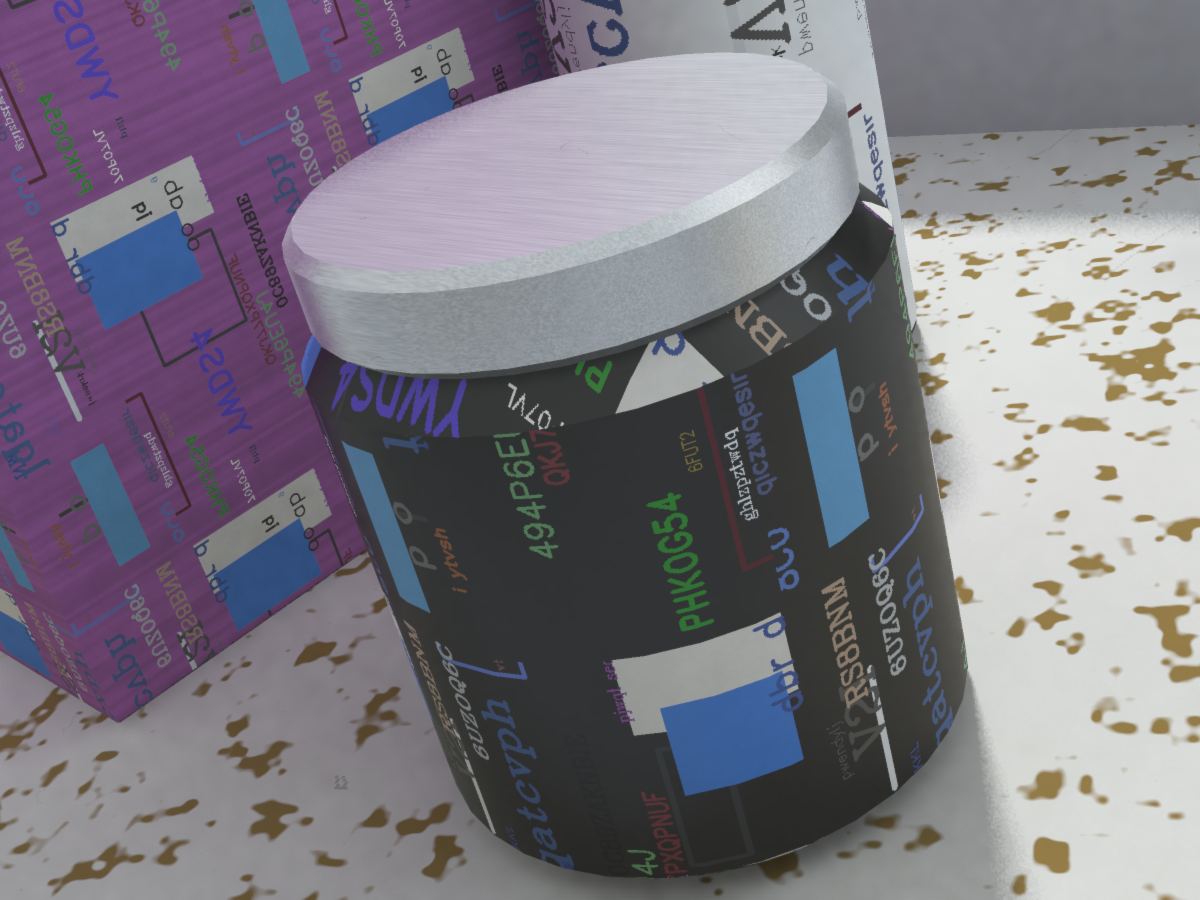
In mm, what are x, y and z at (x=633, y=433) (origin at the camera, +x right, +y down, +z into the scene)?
(4, -2, 188)

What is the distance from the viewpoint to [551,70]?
0.351m

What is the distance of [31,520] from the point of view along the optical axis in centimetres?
28.3

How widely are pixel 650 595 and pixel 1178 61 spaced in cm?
29.5

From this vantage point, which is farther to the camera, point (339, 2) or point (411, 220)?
point (339, 2)

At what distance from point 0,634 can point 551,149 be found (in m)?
0.184

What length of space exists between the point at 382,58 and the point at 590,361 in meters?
0.152

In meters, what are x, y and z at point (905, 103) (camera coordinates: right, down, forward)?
(0.092, -0.104, 0.472)

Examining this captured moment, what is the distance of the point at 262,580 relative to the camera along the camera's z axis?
32.1cm

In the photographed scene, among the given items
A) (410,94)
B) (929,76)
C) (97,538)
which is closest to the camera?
(97,538)

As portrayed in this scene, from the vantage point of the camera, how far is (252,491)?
315 mm

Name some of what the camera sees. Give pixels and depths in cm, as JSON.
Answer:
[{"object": "jar", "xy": [641, 458], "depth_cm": 19.0}]

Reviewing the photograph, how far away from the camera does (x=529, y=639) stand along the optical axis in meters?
0.206

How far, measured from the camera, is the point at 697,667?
0.672ft

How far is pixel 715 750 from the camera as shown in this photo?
212 mm

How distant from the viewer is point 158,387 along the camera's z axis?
296 mm

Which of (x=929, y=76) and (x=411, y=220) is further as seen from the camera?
(x=929, y=76)

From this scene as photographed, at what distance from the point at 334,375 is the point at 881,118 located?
0.553ft
